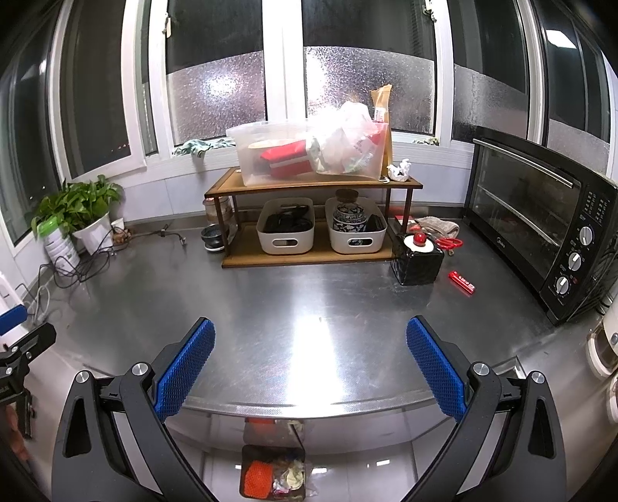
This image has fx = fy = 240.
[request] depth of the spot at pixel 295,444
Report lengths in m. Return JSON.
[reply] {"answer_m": 0.513}
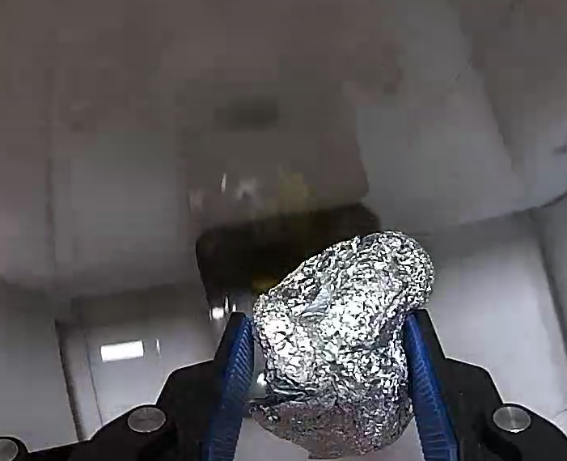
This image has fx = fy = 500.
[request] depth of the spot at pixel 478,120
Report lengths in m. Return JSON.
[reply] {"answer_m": 0.362}
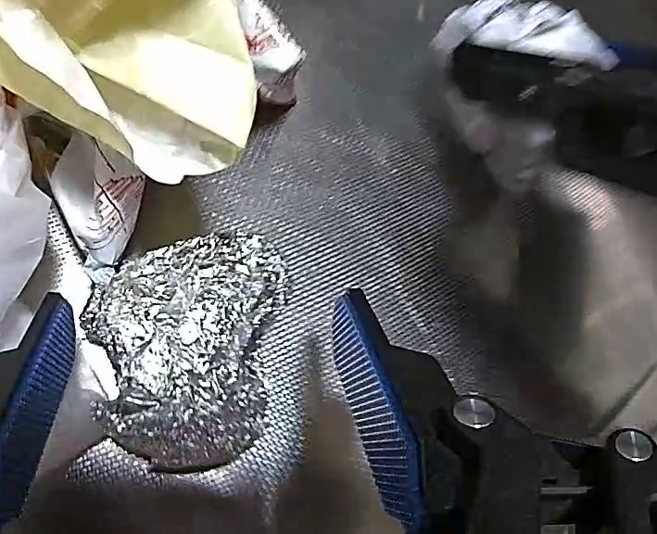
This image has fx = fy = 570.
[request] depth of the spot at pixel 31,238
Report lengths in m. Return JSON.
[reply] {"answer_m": 0.106}
